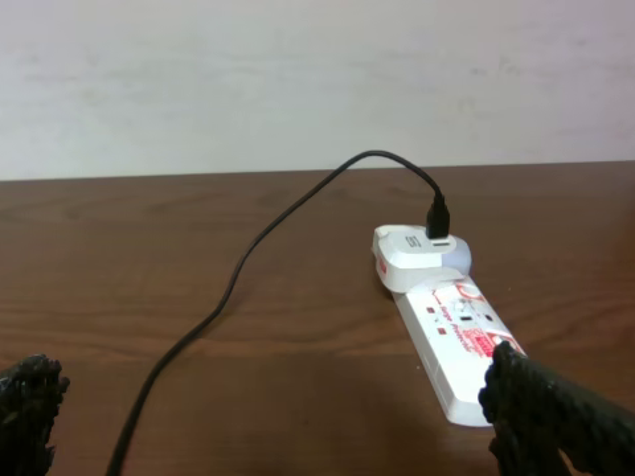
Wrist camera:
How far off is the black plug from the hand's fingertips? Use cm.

Roughly 28.5 centimeters

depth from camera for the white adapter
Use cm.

Roughly 30.4 centimeters

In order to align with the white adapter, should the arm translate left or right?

Right

